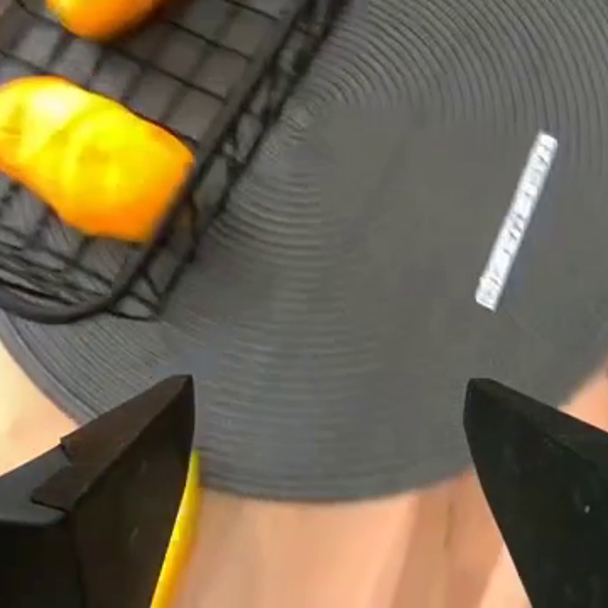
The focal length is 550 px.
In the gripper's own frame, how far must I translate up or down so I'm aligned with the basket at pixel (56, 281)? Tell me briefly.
You'd move 0.9 inches down.
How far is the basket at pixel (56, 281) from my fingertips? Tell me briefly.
approx 8.1 inches
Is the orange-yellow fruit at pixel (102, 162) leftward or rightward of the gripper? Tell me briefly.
Should be left.
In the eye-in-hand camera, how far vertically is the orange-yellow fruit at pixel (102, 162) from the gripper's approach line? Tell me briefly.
Approximately 1.4 inches up.
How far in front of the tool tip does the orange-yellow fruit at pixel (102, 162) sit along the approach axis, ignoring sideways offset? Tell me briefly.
Close to 5.5 inches.
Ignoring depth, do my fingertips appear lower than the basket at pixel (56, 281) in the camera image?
Yes.
